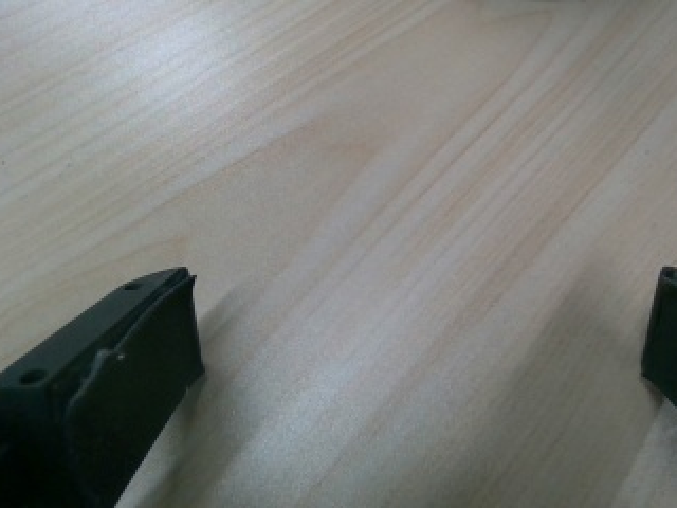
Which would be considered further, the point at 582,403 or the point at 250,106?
the point at 250,106

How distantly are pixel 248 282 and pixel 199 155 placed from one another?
4.1 cm

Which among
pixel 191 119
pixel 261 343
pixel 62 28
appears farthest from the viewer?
pixel 62 28

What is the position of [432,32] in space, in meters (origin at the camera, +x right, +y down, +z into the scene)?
(0.030, -0.070, 0.143)

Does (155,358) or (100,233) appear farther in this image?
(100,233)

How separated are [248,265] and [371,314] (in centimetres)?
3.2

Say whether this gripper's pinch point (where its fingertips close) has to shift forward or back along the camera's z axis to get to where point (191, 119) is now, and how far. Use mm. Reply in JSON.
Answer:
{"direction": "forward", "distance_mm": 21}

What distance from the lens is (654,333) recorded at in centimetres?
7.8

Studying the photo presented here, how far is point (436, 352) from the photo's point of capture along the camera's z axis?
0.322 ft

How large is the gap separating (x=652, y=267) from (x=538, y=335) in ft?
0.111

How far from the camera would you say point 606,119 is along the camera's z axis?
12.3 cm

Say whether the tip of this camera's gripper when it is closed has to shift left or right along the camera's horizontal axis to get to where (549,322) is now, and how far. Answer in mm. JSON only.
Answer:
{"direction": "right", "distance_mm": 28}

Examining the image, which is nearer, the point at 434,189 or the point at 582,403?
the point at 582,403

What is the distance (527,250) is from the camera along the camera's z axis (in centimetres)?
10.7

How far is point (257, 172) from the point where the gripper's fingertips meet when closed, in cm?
5.0

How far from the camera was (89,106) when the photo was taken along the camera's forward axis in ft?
0.452

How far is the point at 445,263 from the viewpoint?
107 millimetres

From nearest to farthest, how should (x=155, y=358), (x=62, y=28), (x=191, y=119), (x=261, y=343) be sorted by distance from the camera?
(x=155, y=358), (x=261, y=343), (x=191, y=119), (x=62, y=28)

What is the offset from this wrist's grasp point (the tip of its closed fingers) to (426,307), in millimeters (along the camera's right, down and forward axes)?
(1, 5, -10)

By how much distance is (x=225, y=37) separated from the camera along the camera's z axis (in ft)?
0.484

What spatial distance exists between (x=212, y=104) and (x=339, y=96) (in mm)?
37

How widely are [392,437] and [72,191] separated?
0.332ft

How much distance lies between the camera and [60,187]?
12.6 cm

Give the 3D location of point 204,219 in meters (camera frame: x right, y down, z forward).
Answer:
(-0.033, -0.009, 0.118)

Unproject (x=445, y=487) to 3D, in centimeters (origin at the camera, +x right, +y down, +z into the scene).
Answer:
(2.1, 4.5, 8.7)

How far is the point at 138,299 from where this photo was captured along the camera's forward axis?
0.076 meters

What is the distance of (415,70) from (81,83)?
10.0 cm
